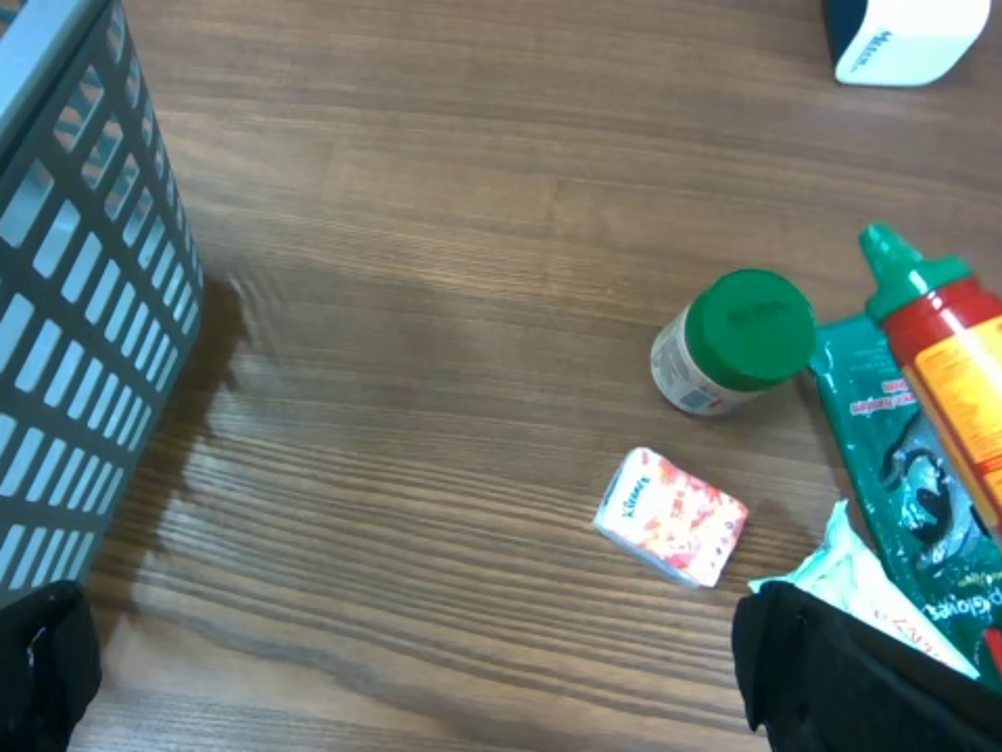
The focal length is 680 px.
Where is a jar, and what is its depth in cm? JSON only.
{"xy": [731, 347], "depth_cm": 36.9}
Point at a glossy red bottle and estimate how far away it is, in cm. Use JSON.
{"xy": [1000, 387], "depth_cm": 25.4}
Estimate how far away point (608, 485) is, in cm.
42.6
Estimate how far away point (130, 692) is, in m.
0.382
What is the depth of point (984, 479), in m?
0.258
